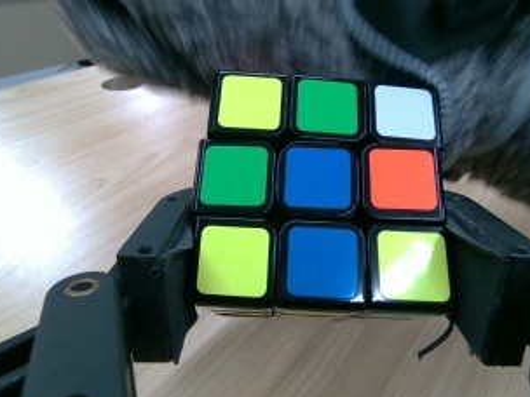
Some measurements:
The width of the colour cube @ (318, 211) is 0.057 meters.
